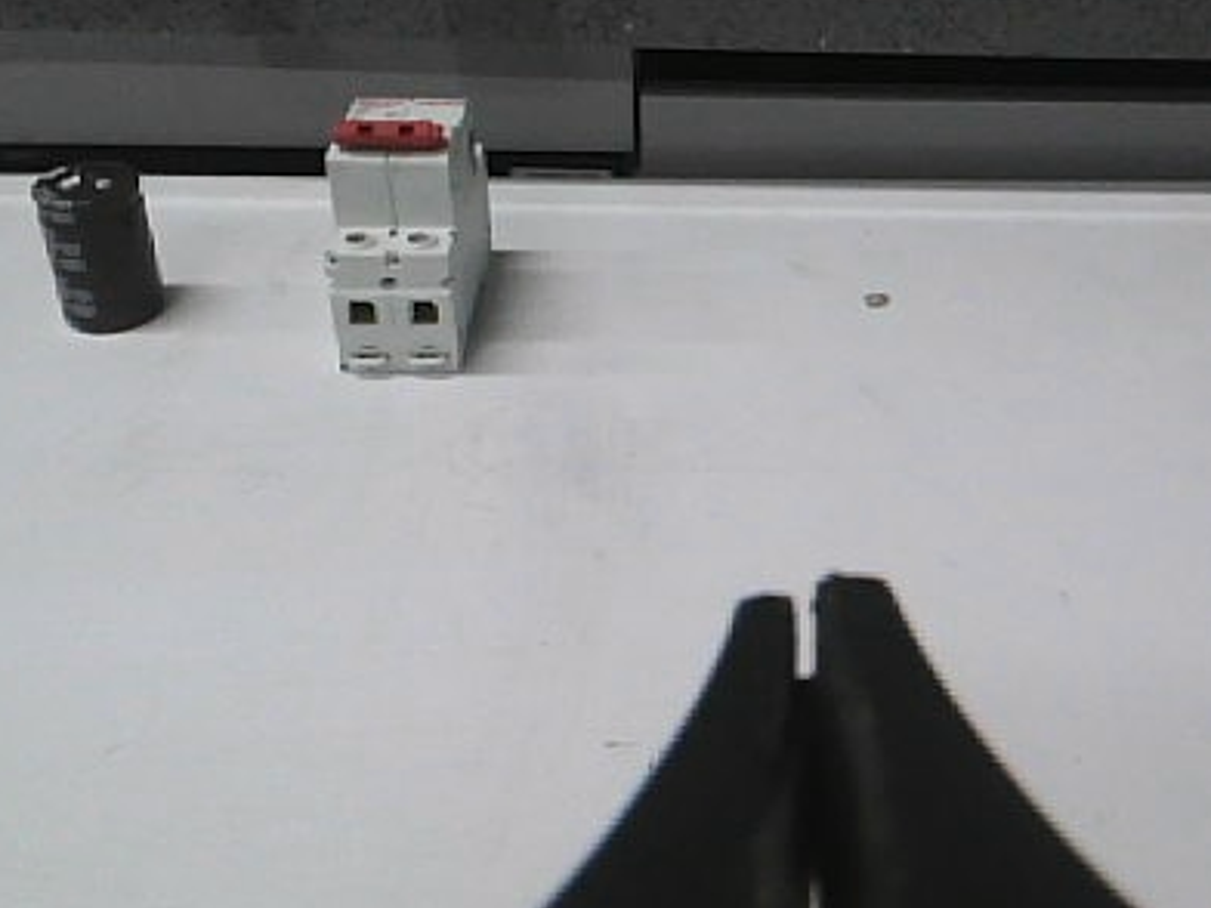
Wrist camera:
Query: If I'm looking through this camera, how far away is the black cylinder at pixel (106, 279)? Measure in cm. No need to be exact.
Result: Around 47 cm.
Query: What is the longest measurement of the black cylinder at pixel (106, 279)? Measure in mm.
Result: Around 51 mm.
